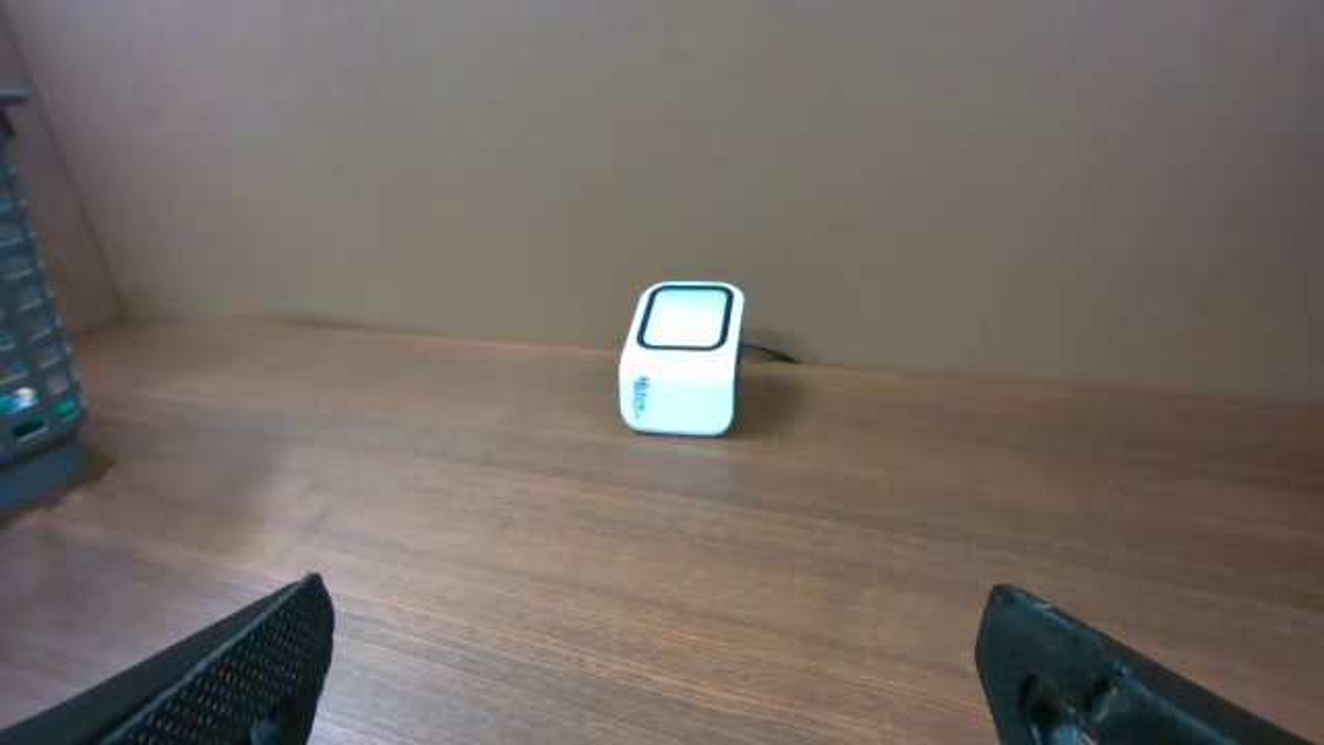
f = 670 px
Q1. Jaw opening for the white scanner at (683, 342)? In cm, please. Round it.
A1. Best guess: 9 cm.

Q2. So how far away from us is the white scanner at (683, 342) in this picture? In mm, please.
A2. The white scanner at (683, 342) sits about 526 mm away.

